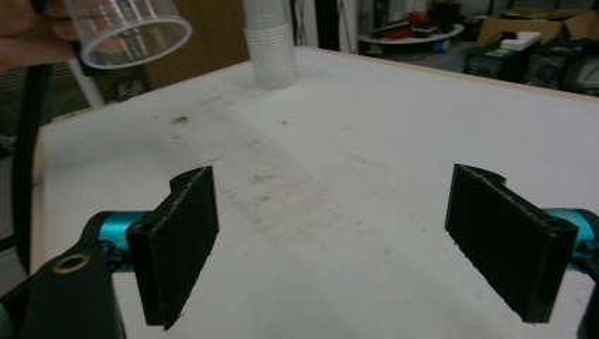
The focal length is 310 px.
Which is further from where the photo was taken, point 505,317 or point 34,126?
point 34,126

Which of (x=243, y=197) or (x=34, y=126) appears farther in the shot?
(x=34, y=126)

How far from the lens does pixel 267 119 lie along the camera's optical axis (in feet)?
1.299

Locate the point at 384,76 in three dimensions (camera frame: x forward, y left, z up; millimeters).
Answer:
(465, -130, 140)

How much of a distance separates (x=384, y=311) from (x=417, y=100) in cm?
28.9

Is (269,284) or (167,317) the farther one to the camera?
(269,284)

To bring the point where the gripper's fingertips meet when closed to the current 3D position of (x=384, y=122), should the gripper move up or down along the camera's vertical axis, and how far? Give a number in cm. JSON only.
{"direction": "up", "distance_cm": 6.0}

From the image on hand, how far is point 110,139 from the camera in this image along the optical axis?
40.7 centimetres

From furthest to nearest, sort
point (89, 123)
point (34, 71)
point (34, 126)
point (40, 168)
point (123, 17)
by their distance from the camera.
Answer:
1. point (89, 123)
2. point (40, 168)
3. point (34, 126)
4. point (34, 71)
5. point (123, 17)

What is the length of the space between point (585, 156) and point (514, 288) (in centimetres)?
26.9

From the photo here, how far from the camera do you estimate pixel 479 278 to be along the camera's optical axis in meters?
0.178

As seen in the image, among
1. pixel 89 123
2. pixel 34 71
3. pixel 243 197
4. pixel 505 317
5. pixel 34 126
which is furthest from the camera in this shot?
pixel 89 123

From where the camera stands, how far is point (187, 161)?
1.088 ft

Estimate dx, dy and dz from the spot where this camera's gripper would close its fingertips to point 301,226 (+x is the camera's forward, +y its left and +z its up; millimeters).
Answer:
(119, 7, -37)

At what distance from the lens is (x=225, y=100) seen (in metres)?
0.468

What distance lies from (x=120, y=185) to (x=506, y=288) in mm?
330

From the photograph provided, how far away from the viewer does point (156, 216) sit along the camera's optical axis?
6.9 centimetres

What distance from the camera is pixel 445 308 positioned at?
16.7 cm

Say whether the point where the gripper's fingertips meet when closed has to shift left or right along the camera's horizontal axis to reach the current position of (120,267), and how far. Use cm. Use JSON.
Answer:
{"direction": "left", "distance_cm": 4.7}

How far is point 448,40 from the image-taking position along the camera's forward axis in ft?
6.938

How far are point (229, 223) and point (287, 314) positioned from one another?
9.3cm

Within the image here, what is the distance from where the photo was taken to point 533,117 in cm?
31.8

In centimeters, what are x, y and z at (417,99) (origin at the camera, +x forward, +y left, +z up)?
(38.7, -15.0, 8.8)

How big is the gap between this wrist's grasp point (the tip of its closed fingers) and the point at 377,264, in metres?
0.107

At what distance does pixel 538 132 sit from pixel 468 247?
280 mm

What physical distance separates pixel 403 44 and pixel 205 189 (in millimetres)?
2536

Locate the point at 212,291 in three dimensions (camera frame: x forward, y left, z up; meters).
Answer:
(0.194, 0.055, -0.078)
